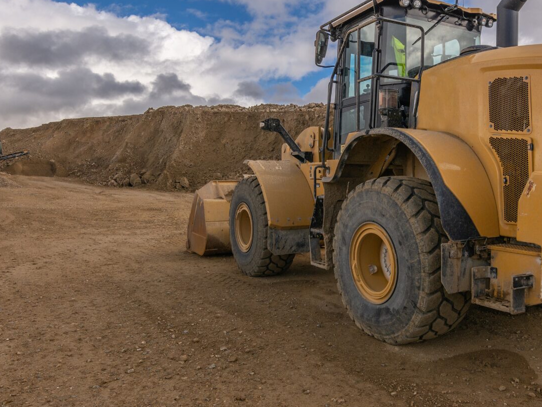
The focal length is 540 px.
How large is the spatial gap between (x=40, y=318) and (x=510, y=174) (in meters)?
4.39

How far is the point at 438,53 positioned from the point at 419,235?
2.33m

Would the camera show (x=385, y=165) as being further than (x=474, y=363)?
Yes

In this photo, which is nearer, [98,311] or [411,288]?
[411,288]

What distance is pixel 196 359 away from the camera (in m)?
4.14

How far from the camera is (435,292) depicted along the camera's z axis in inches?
143

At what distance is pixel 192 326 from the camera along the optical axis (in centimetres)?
495

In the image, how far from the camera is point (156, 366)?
13.2 ft

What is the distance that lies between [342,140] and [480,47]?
76.1 inches

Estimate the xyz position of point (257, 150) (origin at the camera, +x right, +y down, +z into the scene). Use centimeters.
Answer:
(-57, -248, 2563)

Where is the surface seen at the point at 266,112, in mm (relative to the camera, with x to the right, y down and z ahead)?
(-164, -4533, 27467)

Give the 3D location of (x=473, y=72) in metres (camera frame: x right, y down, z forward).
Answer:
(1.45, -0.94, 3.77)

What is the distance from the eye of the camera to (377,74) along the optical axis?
483 centimetres

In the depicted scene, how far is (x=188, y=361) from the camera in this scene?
410 cm

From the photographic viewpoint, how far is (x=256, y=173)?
666cm

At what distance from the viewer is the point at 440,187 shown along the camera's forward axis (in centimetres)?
353

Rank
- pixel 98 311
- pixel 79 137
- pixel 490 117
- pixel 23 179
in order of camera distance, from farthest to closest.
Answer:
1. pixel 79 137
2. pixel 23 179
3. pixel 98 311
4. pixel 490 117

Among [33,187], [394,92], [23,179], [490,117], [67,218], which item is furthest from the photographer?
[23,179]

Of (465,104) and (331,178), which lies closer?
(465,104)

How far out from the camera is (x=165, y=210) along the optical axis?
54.7ft

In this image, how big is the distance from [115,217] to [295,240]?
9.49 metres

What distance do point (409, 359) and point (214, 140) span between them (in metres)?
24.5

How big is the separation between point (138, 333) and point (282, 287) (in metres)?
2.04
